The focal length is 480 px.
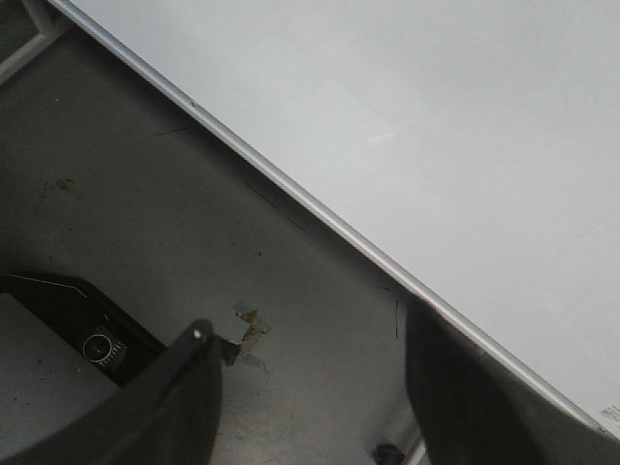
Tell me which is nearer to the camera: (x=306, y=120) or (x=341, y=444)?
(x=306, y=120)

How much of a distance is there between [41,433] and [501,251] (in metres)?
0.585

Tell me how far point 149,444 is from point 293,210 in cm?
108.6

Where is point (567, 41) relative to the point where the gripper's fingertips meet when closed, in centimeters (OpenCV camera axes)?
(16.6, -14.9, 19.7)

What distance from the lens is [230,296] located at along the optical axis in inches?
42.44

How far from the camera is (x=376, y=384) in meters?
1.083

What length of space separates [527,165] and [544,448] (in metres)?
0.346

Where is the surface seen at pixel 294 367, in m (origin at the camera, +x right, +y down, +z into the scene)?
(-0.027, 0.324, 1.061)

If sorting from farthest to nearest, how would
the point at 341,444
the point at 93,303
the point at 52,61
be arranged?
1. the point at 52,61
2. the point at 341,444
3. the point at 93,303

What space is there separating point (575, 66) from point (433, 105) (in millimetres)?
98

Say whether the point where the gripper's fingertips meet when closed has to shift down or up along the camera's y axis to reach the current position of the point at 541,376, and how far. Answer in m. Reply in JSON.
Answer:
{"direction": "down", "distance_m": 0.121}

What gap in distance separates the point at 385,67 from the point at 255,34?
11.8 cm

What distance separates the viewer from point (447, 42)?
34.6 cm

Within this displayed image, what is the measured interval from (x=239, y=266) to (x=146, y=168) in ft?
1.052

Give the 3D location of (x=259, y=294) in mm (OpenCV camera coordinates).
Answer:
(-110, 168, 1088)

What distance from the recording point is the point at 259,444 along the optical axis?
1.010 meters

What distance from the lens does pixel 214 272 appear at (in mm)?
1087

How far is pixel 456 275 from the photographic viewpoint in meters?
0.454

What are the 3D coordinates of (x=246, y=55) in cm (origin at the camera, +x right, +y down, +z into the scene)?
(-5.4, -14.8, 42.7)

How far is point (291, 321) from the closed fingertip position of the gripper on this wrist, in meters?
0.988

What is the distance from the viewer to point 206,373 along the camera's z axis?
3.88 inches

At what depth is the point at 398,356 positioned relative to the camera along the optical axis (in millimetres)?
1107

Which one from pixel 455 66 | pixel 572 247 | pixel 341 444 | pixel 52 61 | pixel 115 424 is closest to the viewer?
pixel 115 424

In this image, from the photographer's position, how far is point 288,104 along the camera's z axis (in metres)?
0.434

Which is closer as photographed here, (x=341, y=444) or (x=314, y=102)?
(x=314, y=102)

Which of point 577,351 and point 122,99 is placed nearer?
point 577,351

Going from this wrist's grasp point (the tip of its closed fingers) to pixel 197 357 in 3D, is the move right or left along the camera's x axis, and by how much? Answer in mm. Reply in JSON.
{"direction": "left", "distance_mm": 24}
